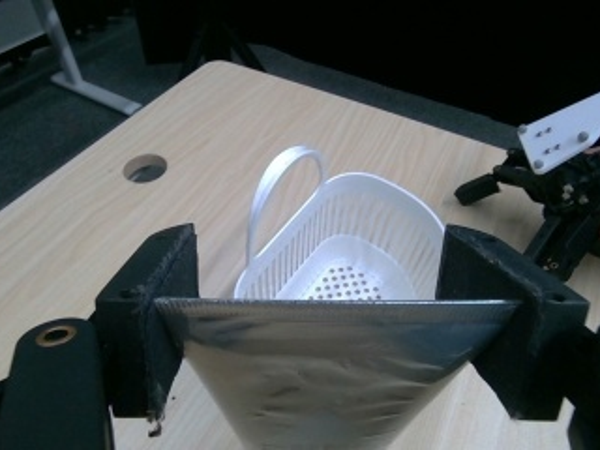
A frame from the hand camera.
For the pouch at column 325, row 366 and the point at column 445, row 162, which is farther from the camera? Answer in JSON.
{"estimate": "point at column 445, row 162"}

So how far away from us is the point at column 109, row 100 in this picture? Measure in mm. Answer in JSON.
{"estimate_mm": 1601}

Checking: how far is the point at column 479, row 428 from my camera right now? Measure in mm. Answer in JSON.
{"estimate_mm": 299}

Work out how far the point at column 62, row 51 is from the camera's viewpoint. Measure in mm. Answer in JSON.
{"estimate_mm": 1544}

